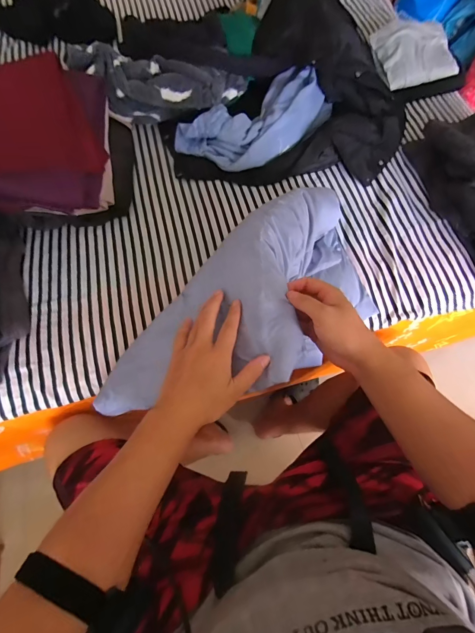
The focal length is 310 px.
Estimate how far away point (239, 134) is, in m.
0.721
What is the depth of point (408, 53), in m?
0.804
